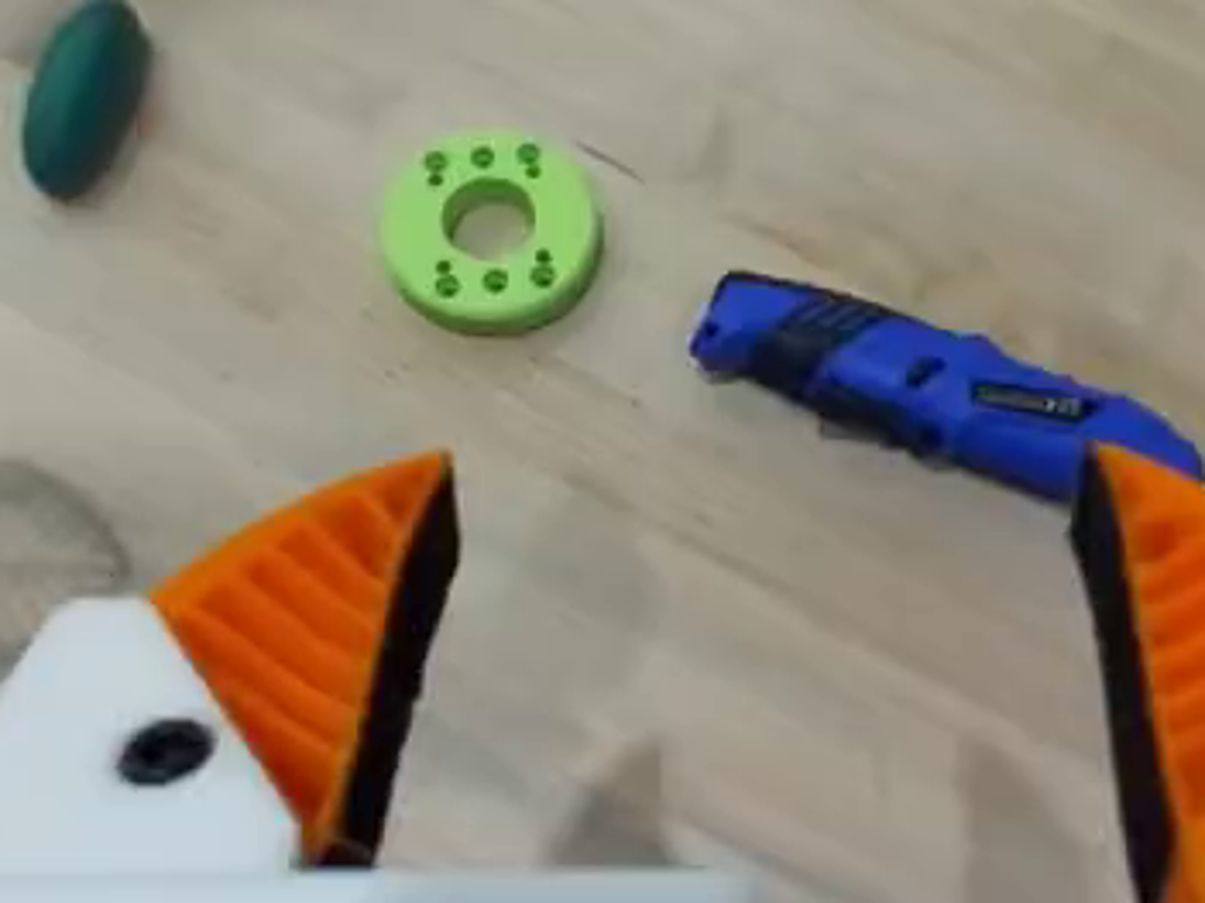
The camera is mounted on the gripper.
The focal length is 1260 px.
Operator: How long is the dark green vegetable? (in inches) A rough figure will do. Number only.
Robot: 4
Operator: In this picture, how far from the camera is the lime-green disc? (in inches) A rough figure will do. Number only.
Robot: 21
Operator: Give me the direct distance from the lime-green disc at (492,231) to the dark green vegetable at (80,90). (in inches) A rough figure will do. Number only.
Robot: 7
